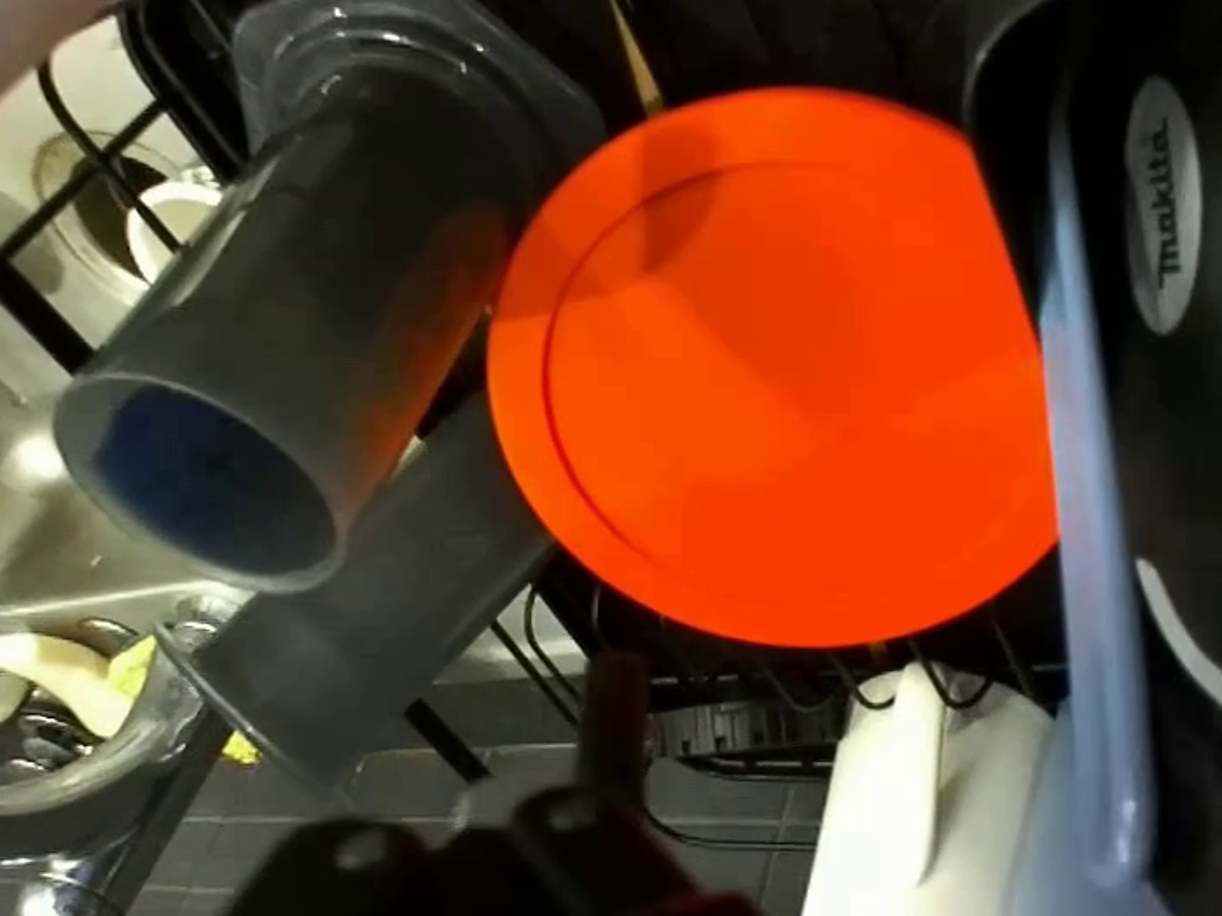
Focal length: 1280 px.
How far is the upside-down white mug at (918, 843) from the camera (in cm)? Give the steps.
Real size ≈ 6.6 cm
Opposite edges: (823, 823), (1012, 864)
Size in the image = √((1012 − 823)² + (864 − 823)²) = 193 px
Distance = focal length × real size ÷ size in the image = 1280 × 6.6 ÷ 193 = 43.8 cm
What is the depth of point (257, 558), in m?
0.285
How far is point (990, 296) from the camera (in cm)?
30.8
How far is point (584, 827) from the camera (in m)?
0.118
